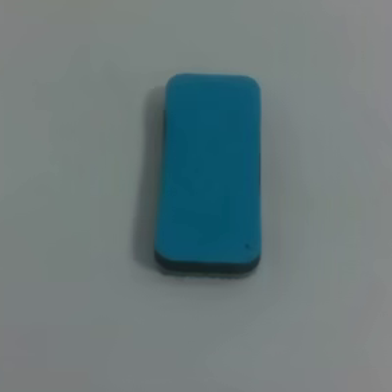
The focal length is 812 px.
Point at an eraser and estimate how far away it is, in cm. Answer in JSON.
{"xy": [209, 176], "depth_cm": 37.3}
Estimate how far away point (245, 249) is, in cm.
35.5
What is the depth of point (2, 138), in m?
0.403
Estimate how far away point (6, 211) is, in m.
0.381
